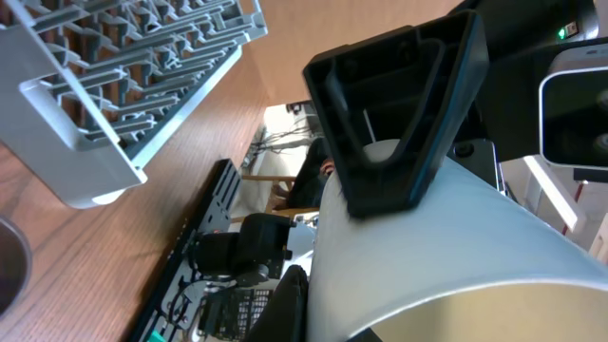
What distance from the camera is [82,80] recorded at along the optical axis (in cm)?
29.8

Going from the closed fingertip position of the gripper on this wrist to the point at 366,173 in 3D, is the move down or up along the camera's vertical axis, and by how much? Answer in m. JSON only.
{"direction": "up", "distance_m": 0.033}

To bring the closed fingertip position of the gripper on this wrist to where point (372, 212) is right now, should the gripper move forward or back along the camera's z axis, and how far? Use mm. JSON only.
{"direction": "back", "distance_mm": 27}

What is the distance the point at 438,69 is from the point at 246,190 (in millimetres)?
2110

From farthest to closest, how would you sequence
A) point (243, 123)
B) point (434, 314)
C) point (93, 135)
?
point (243, 123) > point (93, 135) > point (434, 314)

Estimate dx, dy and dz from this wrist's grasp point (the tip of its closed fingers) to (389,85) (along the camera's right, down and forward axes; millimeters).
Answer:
(30, -64, 12)

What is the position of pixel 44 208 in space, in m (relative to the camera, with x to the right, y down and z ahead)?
(-0.249, 0.035, 0.290)

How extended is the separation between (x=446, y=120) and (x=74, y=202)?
357 millimetres

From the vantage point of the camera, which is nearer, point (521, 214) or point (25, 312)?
point (521, 214)

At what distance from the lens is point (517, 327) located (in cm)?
9.4

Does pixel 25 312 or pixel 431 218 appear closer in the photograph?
pixel 431 218

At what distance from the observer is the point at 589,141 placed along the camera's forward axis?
4.67 inches

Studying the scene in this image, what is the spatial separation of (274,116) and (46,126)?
2567 mm

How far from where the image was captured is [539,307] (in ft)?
0.291

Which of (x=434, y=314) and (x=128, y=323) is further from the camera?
(x=128, y=323)

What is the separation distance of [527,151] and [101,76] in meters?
0.340

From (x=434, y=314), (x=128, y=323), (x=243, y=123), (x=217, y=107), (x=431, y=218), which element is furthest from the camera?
(x=243, y=123)

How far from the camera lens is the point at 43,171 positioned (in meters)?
0.283

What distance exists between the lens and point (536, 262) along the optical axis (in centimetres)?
5.4

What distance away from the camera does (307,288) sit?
7.9 centimetres

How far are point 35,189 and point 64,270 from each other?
0.083m

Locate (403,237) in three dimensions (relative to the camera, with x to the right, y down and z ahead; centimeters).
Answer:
(2.0, 1.4, 6.4)

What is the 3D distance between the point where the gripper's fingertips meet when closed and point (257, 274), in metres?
0.317

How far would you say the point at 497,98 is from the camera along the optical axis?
15.2 centimetres

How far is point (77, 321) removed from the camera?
0.307 metres

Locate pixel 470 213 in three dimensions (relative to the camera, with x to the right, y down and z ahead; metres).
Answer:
(0.036, 0.009, 0.067)

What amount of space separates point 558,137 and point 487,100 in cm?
3.8
